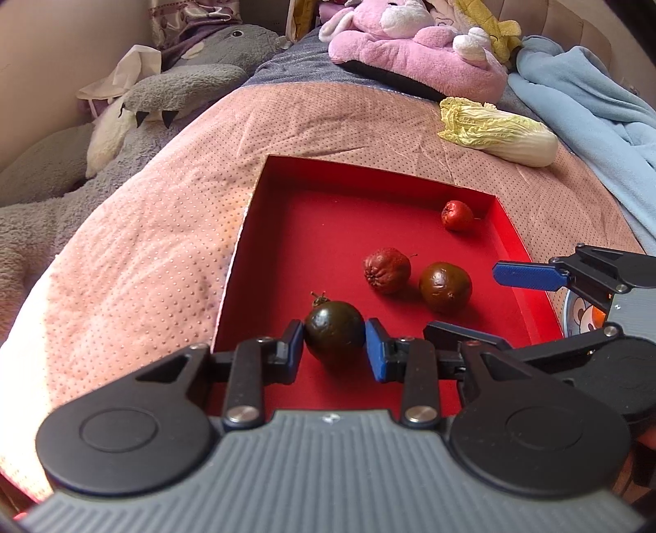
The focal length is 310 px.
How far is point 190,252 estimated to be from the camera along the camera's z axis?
209 mm

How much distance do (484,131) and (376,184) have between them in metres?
0.237

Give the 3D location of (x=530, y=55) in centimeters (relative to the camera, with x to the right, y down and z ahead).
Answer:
(72.9, -72.5, 76.5)

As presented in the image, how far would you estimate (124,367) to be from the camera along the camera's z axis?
0.144 meters

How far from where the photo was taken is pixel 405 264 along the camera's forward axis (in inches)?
8.15

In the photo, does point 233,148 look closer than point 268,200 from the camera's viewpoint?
No

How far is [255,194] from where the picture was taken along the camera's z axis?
0.733 ft

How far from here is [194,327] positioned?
0.572 ft

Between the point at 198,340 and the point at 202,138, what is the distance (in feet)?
0.794

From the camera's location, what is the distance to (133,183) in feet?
0.863

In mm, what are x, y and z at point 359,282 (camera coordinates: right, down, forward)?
(20, 22, 222)

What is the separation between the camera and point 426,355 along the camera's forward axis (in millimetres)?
93

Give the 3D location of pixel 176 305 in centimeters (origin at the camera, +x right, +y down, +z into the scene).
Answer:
(-10.3, 3.5, 18.1)

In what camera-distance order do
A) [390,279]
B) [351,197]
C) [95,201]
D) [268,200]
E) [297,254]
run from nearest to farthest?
[390,279], [297,254], [268,200], [351,197], [95,201]

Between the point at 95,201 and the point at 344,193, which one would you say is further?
the point at 95,201

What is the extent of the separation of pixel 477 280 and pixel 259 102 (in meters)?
0.360

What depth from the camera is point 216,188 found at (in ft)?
0.847

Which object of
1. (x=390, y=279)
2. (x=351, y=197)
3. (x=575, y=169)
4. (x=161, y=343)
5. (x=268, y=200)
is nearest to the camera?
(x=161, y=343)

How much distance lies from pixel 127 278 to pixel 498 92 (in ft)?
2.062

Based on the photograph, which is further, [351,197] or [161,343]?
[351,197]

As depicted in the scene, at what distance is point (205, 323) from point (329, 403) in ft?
0.300

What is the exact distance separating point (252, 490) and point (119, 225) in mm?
270

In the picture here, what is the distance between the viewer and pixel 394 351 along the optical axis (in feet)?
0.364
